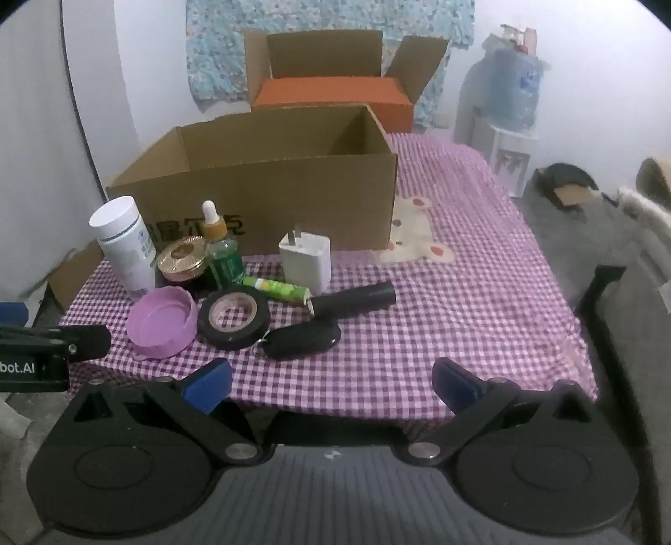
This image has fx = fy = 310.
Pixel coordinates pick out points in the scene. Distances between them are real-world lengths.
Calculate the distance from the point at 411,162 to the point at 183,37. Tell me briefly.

1385 millimeters

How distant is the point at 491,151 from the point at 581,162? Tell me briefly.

Somewhere around 872 millimeters.

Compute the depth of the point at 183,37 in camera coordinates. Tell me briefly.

Maybe 1013 millimeters.

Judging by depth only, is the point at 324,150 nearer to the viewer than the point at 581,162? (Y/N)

Y

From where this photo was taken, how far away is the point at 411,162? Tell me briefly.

Around 517 millimeters.

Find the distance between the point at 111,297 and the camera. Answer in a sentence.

I'd say 306 millimeters.

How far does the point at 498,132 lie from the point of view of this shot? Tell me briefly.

Somewhere near 1163 millimeters.

